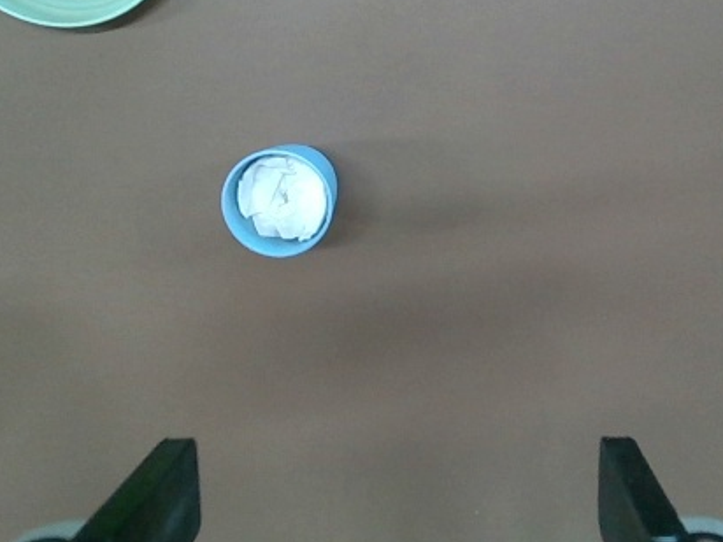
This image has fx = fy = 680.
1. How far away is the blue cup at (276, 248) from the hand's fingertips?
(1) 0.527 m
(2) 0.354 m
2
